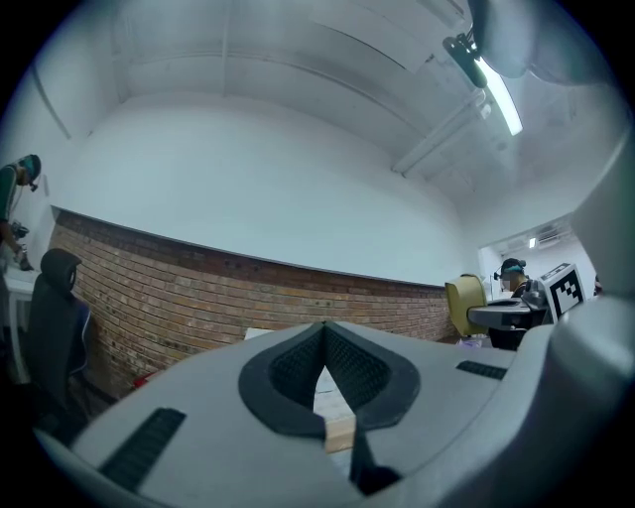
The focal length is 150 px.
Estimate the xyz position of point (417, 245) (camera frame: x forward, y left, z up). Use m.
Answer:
(1.459, -1.062, 0.064)

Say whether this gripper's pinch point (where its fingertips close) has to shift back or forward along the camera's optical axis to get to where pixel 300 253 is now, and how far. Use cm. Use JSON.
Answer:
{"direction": "forward", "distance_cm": 84.5}

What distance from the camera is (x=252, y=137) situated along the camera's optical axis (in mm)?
1059

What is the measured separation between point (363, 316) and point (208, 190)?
1.49 metres

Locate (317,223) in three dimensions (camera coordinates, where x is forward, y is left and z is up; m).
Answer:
(1.060, 0.016, 0.199)

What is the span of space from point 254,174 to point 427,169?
8.552ft

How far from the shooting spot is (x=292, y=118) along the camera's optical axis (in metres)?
1.30

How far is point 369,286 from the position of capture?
1.26 meters

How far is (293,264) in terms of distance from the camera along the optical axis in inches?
36.73

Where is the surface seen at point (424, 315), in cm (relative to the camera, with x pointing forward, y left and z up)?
(146.5, -122.3, -74.4)

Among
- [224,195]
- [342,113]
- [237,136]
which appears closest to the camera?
[224,195]

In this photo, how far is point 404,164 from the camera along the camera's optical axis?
1630mm

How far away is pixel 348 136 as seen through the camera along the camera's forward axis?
155.9 cm

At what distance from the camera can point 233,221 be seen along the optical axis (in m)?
0.85

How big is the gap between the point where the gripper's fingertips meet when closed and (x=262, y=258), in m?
0.83

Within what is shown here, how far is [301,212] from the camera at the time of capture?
1035 millimetres

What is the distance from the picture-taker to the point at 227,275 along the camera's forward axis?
2.901 ft

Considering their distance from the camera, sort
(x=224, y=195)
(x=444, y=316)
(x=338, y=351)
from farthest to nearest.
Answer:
1. (x=444, y=316)
2. (x=224, y=195)
3. (x=338, y=351)

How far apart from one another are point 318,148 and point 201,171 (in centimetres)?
104.8

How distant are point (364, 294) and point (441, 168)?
2.51m

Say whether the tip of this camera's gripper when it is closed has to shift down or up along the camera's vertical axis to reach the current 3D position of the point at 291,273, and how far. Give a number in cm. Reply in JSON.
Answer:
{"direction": "down", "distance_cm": 10.2}

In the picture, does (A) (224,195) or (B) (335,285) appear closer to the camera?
(A) (224,195)

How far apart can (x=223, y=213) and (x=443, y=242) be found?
2.50 m

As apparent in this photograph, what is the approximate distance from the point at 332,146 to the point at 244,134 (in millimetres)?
872

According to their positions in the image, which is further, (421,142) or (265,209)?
(421,142)

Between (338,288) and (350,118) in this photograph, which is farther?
(350,118)

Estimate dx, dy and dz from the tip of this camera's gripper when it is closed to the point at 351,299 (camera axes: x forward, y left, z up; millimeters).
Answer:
(1055, -254, -333)
